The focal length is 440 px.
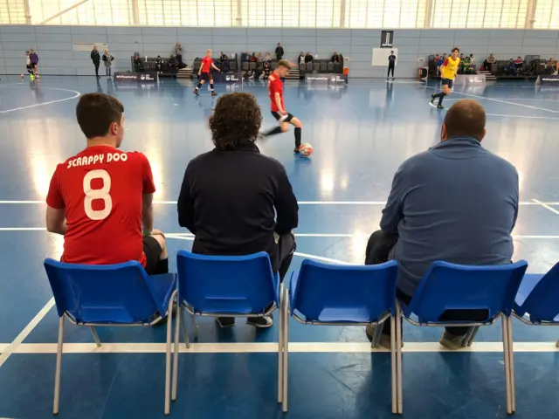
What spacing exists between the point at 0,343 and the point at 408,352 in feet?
9.35

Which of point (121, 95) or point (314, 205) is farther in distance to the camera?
point (121, 95)

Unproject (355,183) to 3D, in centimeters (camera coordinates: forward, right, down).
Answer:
(671, 117, -39)

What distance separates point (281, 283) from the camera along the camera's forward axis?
9.84 feet

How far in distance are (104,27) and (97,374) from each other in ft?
90.3

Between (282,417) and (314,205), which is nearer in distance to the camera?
(282,417)

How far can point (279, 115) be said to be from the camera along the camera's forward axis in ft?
28.0

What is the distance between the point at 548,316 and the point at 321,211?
130 inches

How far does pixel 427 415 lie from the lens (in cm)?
250

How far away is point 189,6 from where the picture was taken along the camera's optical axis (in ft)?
86.9

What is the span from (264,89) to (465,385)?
1875cm

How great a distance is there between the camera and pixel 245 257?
2277 millimetres

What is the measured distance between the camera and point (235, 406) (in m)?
2.56

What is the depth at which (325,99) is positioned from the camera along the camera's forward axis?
16438 millimetres

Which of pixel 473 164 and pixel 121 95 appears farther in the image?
pixel 121 95

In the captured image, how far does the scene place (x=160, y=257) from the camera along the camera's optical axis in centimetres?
313

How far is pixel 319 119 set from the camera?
12.2 m

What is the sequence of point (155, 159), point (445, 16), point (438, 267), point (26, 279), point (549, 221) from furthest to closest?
point (445, 16) > point (155, 159) > point (549, 221) > point (26, 279) > point (438, 267)

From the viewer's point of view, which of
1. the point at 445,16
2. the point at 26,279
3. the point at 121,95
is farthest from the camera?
the point at 445,16

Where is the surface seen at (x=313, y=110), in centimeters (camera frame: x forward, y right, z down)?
(1377, 106, -311)

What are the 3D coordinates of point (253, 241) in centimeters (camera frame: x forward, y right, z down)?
(271, -16, 20)

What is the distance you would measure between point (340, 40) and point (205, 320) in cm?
2635

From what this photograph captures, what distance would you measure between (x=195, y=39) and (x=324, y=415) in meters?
27.1
